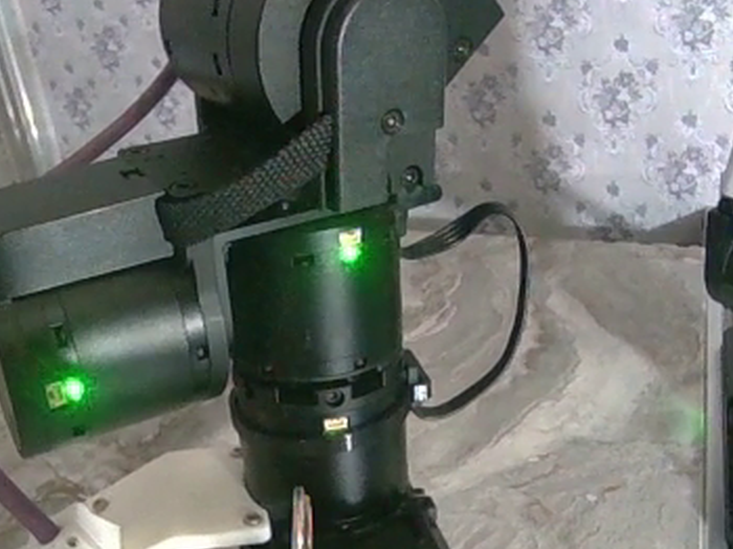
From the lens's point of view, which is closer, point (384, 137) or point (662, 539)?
point (384, 137)

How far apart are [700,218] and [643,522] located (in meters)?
0.408

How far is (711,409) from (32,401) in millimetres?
428

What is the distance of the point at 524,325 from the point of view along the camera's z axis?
0.606 metres

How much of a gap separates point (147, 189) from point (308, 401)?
0.081 metres

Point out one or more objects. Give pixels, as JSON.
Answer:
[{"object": "keyring", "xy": [298, 545]}]

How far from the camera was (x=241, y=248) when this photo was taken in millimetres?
229

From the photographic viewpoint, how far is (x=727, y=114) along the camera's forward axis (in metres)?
0.719

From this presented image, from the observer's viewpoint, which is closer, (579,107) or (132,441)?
(132,441)

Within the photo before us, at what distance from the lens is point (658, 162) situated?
0.755 metres

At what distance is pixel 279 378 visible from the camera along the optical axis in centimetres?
24.2

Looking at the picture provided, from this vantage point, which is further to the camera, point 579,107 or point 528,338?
point 579,107

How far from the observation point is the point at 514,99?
2.525ft

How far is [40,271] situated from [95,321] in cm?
1.8

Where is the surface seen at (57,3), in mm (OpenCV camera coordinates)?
(-336, -295, 874)

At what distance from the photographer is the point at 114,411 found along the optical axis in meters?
0.206

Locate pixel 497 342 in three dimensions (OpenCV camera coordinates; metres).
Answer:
(0.091, 0.049, 0.591)

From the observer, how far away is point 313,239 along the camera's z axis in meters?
0.225
